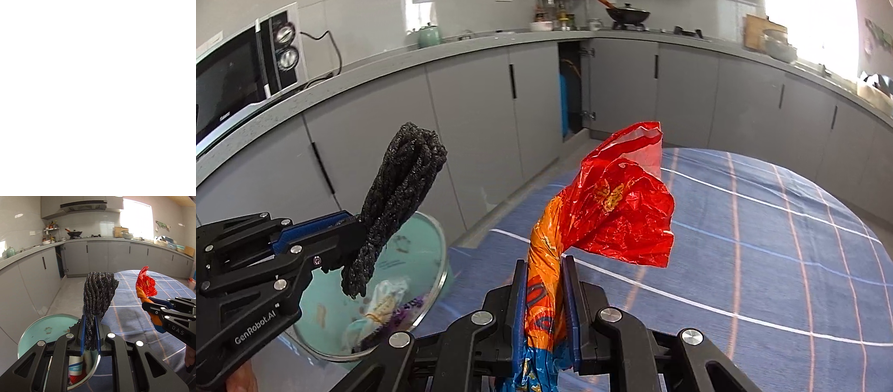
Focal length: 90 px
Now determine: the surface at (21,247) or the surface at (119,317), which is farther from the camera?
The surface at (21,247).
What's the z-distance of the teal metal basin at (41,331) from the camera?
25 centimetres.
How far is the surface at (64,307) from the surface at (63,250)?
110 centimetres.
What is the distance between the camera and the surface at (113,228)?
178 centimetres.
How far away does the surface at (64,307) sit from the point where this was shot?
113 centimetres.
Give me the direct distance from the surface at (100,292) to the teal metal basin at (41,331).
25 centimetres.
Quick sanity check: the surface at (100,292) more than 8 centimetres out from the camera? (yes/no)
Yes.
